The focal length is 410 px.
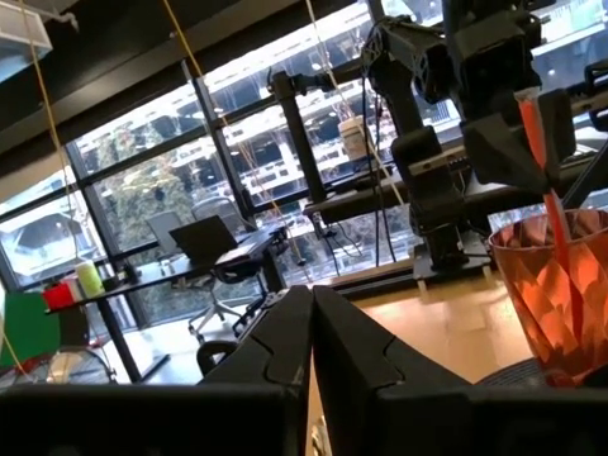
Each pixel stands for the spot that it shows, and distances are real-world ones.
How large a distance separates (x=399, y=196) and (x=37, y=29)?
326.0cm

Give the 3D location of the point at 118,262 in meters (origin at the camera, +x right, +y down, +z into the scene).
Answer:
(-1.812, 0.340, 3.864)

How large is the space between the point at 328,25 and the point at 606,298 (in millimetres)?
3164

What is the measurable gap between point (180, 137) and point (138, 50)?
76.3 cm

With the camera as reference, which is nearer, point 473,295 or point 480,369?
point 480,369

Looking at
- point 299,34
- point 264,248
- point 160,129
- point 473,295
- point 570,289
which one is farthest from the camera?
point 160,129

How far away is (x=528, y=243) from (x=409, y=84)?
42.6cm

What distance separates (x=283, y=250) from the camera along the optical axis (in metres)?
2.46

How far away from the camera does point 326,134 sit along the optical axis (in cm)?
329.6

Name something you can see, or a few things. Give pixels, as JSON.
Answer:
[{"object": "red see-through tumbler", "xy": [563, 290]}]

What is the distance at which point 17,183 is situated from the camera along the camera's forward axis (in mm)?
3812

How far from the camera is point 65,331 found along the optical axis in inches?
121.99

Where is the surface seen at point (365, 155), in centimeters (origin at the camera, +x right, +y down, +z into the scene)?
(21.1, -25.4, 145.1)

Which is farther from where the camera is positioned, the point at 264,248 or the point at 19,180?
the point at 19,180

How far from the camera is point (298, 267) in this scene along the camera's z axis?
346.3cm

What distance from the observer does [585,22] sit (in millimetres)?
2870

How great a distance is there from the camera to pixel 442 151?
708mm

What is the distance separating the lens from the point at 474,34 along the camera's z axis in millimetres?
363
